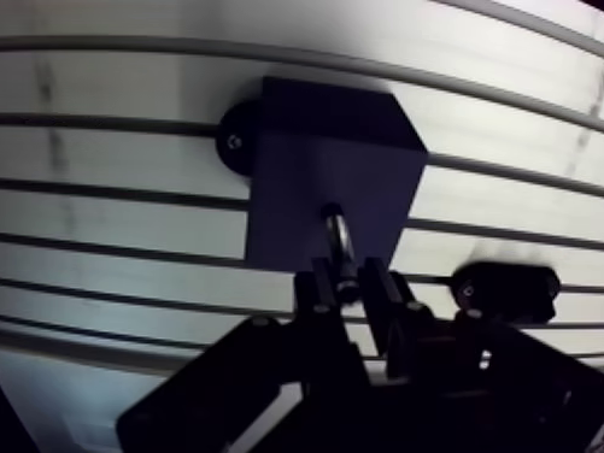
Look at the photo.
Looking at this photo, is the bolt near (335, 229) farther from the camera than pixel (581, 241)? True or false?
False.
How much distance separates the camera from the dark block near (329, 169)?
19.9 centimeters.
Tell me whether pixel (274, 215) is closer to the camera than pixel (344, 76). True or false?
True.
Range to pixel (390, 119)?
21.9 centimeters.
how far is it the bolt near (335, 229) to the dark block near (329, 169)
2.6 centimeters.
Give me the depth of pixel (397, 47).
23.4 centimeters.
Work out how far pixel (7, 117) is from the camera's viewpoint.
24.5 centimeters.
